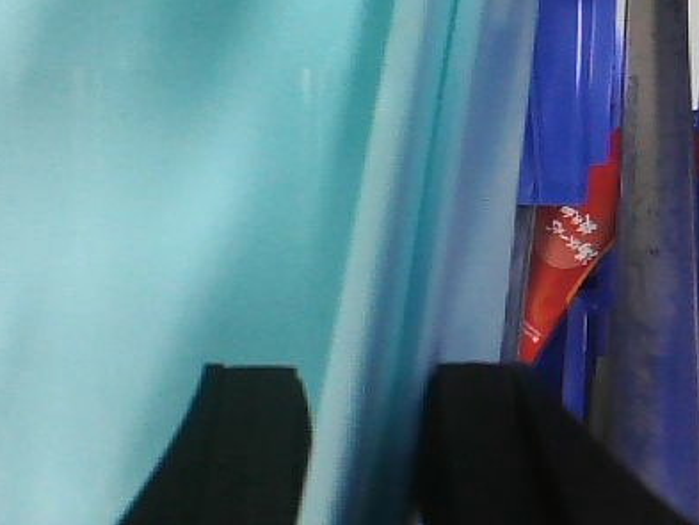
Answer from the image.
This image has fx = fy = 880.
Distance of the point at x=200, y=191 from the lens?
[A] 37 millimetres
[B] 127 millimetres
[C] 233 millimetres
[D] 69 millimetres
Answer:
C
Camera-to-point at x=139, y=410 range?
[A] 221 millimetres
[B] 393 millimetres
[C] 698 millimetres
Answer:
A
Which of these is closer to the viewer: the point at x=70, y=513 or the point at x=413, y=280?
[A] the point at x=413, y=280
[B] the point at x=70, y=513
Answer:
A
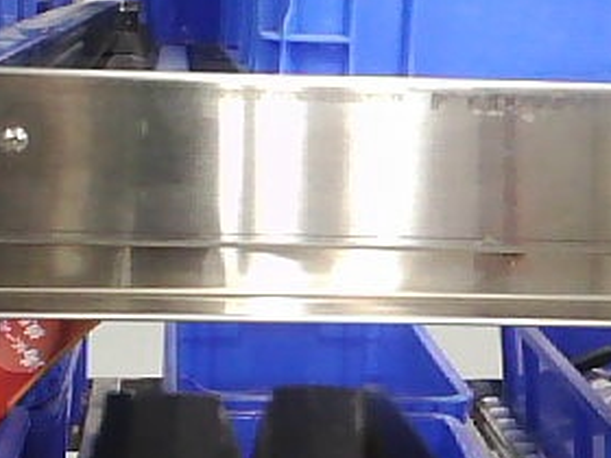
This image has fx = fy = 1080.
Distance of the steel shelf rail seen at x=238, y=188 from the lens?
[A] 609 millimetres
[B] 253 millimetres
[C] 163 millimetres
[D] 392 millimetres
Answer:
D
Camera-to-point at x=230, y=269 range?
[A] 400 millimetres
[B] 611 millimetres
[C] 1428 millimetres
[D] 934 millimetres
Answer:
A
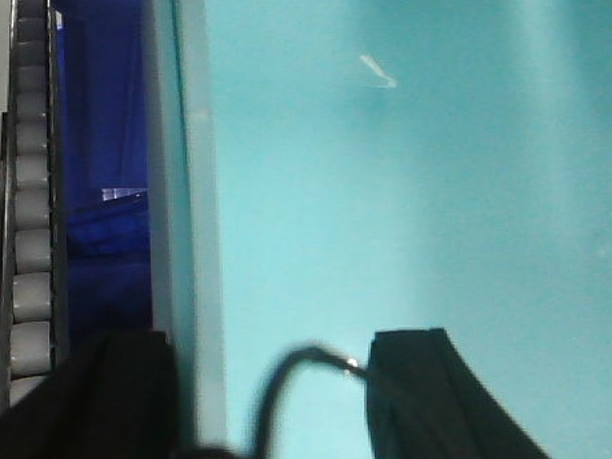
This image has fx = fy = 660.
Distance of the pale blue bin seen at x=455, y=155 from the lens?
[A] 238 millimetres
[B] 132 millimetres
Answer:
A
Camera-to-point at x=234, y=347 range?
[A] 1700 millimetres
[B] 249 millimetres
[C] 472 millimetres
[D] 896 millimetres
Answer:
B
